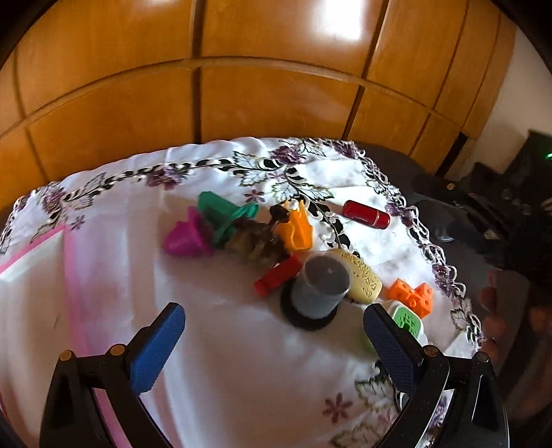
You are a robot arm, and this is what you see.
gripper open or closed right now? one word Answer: Open
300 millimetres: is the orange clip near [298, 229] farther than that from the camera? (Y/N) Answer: N
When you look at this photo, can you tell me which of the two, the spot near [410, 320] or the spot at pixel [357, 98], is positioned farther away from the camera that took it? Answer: The spot at pixel [357, 98]
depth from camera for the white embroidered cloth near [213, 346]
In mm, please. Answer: 157 millimetres
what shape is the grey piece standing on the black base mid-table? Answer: roughly cylindrical
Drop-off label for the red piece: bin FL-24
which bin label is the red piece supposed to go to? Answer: The red piece goes to bin FL-24.
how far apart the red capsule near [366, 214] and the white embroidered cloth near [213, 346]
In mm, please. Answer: 251 millimetres
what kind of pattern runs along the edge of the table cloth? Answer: It has a floral pattern with dark flowers and curling vines.
